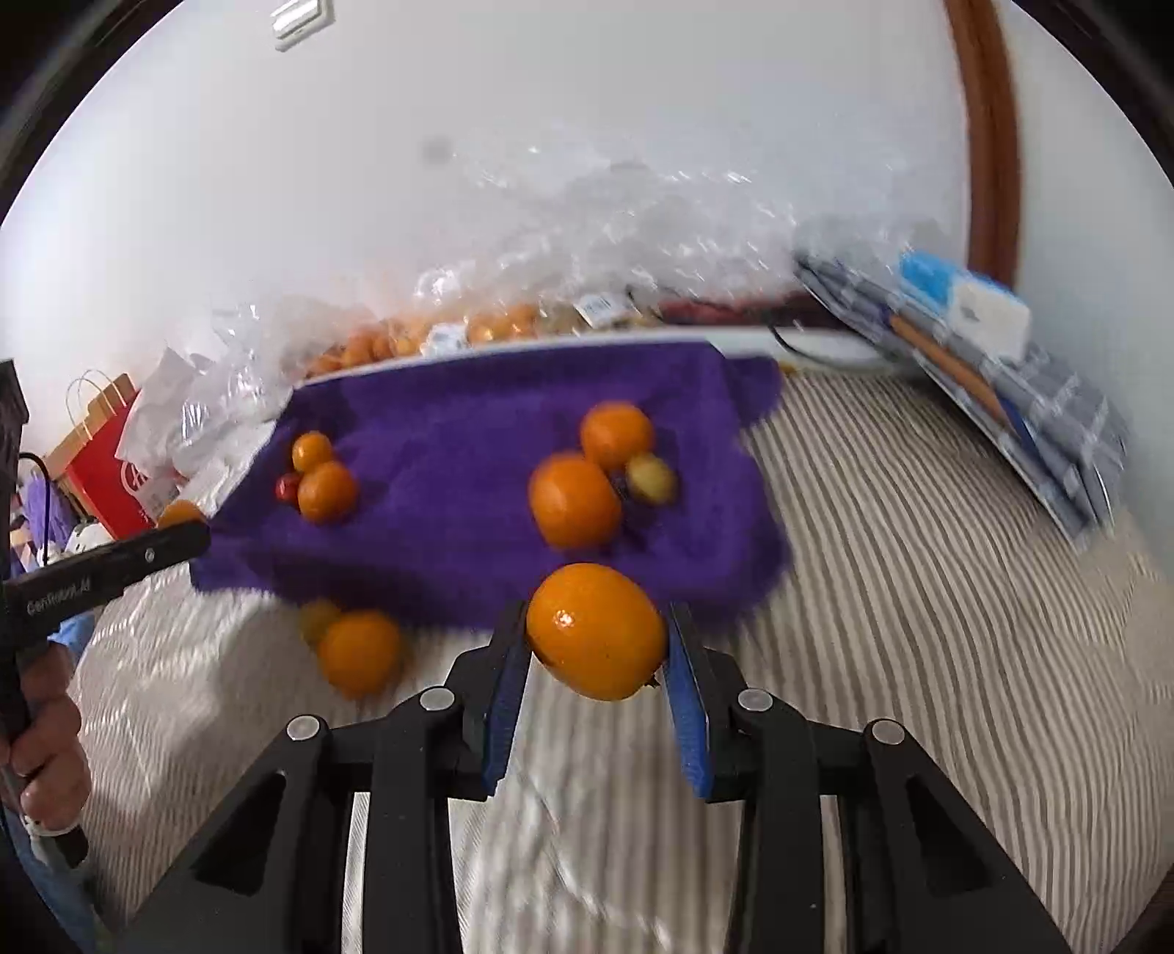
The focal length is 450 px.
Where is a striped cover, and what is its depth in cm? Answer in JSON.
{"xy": [918, 588], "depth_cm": 16.9}
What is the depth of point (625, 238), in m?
0.379
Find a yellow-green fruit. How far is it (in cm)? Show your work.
Position in the image: (650, 478)
Opposite edges: (626, 479), (676, 479)
Size in the image = 676 - 626 = 50 px
True size ~ 2.5 cm
Depth = focal length * true size / size in the image = 450 * 2.5 / 50 = 22.5 cm
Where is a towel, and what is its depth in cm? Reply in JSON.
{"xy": [470, 434], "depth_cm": 30.5}
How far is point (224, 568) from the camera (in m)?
0.216
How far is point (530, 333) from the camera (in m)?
0.386
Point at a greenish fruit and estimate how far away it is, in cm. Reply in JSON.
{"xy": [318, 621], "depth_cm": 17.8}
